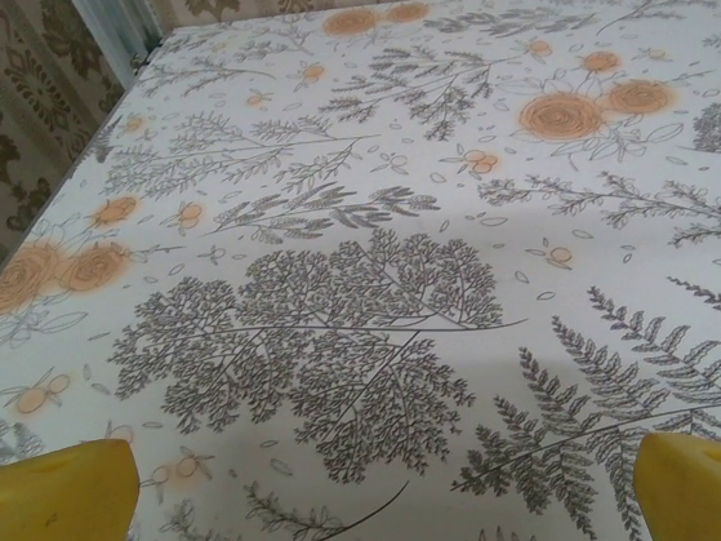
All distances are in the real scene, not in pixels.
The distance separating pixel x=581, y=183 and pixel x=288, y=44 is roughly 233 mm.
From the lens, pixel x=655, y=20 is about 294 mm away.
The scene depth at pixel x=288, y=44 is 354 mm.
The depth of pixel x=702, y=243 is 189 mm.
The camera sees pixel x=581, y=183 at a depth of 221 mm.
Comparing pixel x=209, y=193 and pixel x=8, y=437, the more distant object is pixel x=209, y=193.
